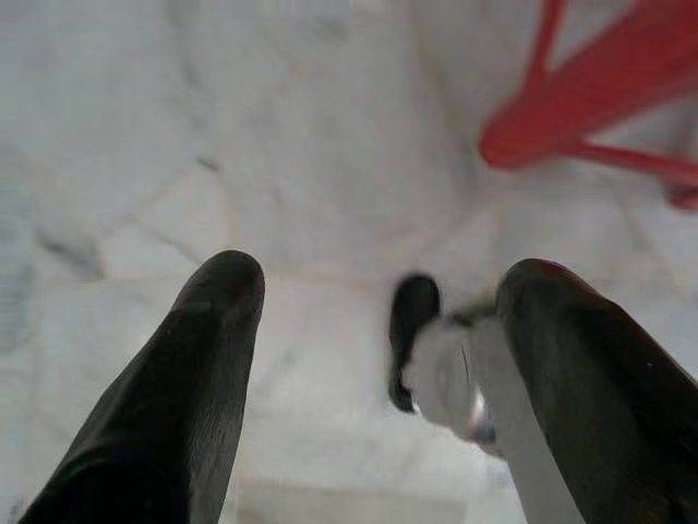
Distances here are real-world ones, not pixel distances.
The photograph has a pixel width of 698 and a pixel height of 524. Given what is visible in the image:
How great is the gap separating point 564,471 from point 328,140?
0.574 m

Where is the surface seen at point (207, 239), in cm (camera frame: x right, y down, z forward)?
(-20.5, -3.6, 61.3)

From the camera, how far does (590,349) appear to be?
0.228 ft

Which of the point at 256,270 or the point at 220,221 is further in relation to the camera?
the point at 220,221

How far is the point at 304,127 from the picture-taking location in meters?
0.604

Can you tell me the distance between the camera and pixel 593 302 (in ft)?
0.257

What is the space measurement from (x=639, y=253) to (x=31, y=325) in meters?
0.880

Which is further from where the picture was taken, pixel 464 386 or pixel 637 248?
pixel 637 248

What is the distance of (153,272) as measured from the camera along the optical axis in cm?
61.6

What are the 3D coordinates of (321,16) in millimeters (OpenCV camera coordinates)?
(-45, -340, 594)

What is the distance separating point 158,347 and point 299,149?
0.570m

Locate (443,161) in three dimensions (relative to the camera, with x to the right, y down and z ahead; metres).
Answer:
(0.124, -0.145, 0.611)

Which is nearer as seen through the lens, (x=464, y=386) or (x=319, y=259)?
(x=464, y=386)

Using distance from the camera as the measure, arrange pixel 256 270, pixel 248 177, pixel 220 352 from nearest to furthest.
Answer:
pixel 220 352 < pixel 256 270 < pixel 248 177

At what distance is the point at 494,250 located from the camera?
62.3cm

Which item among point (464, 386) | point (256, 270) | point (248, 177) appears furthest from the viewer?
point (248, 177)

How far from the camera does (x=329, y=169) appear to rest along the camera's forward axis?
1.999 ft

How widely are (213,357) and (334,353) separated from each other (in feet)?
1.882

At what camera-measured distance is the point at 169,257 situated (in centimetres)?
61.4

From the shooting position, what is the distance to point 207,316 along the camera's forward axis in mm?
72

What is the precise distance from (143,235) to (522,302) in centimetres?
61.7

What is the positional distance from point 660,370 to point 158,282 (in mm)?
640

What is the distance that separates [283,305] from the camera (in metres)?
0.622
